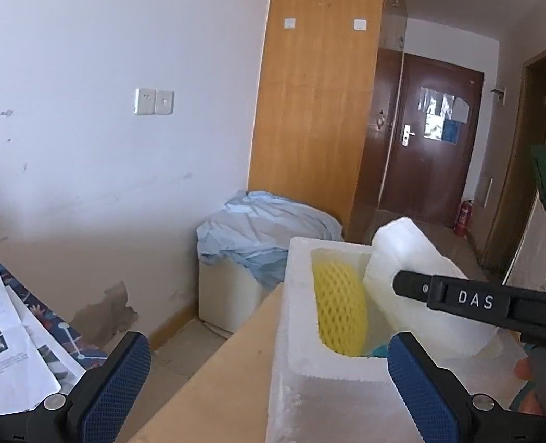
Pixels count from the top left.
1. What's the distance between the point at 441,46 and the cloth-covered bin at 261,233 in metres? A rough figure will do.
3.4
2. How far back from the lens is the cloth-covered bin at 261,233 in metres? A rough figure will do.
1.3
3. The white foam box at 334,409 closer than 0.2 m to the lens?
Yes
4. Please tell me the depth of the point at 86,51 as seen from the camera. Use metres. A rough figure will do.
0.7
